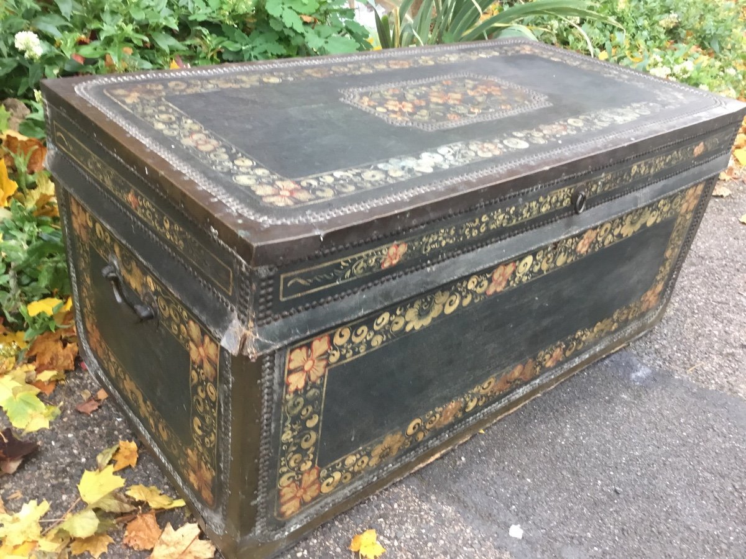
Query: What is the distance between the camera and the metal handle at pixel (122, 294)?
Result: The camera is 59.2 in from the metal handle at pixel (122, 294).
